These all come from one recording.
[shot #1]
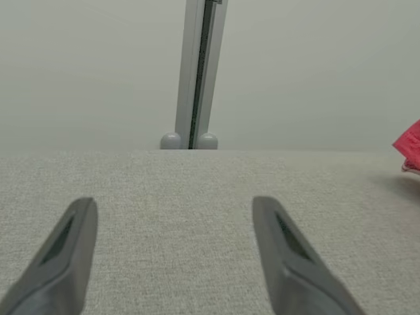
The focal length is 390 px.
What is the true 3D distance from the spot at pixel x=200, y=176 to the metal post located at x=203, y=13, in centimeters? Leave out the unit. 40.6
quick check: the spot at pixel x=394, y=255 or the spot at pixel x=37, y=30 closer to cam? spot at pixel x=394, y=255
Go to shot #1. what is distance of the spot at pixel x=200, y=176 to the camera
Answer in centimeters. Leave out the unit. 33.8
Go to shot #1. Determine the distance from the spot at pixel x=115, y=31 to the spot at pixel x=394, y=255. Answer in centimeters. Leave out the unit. 52.6
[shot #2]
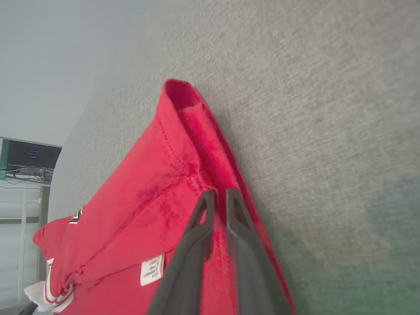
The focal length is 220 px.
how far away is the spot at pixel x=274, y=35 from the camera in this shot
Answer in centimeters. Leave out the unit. 12.5
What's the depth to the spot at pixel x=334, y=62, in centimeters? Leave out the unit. 9.7
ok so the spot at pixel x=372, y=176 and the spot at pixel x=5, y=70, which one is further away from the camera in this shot spot at pixel x=5, y=70
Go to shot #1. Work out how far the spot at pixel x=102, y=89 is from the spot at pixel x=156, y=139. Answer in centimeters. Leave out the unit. 13.7
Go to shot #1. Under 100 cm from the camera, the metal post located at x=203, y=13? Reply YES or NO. YES
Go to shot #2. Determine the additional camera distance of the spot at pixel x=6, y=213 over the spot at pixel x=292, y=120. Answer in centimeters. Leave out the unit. 193.4
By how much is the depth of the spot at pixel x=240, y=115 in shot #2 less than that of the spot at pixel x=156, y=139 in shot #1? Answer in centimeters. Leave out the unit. 60.2
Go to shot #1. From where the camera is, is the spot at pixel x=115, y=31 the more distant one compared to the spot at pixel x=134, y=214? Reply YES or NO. YES
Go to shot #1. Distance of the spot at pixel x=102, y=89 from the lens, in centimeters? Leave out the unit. 66.1
